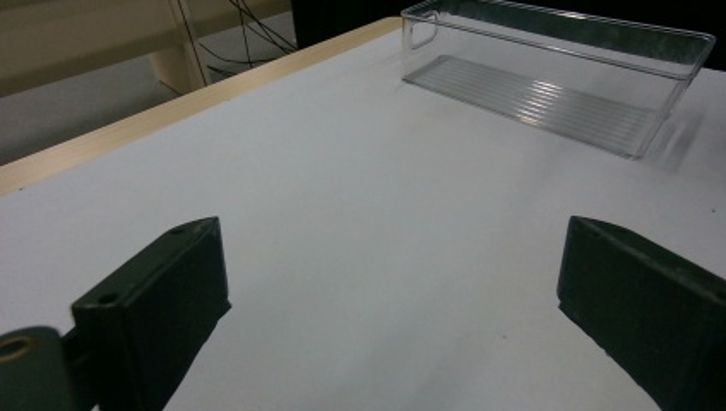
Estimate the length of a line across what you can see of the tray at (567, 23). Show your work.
Actual span ~ 25.1 cm
Edges: (401, 53), (680, 98)
Span in pixels = sqrt((680 - 401)**2 + (98 - 53)**2) = 283 px
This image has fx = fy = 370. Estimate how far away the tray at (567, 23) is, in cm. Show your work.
Distance = focal length * actual span / span in pixels = 370 * 25.1 / 283 = 32.8 cm
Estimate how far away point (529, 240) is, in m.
0.25
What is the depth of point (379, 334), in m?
0.21
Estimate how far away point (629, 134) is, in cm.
33.1
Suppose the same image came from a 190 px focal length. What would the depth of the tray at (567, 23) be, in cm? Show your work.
Distance = focal length * actual span / span in pixels = 190 * 25.1 / 283 = 16.9 cm
